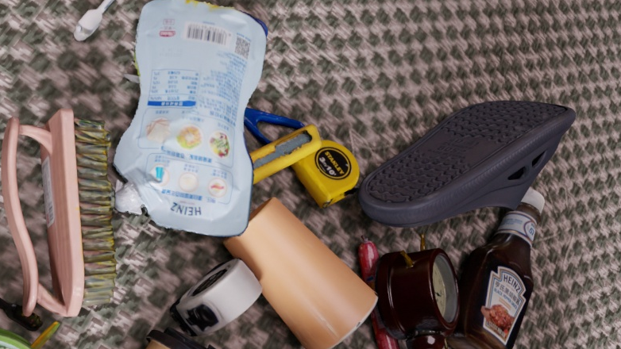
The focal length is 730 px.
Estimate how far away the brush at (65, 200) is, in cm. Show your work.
Edges: (57, 111), (73, 317)
Physical size parallel to the image plane ≈ 14.9 cm
Size in the image = √((73 − 57)² + (317 − 111)²) = 207 px
Depth = focal length × physical size ÷ size in the image = 730 × 14.9 ÷ 207 = 52.5 cm
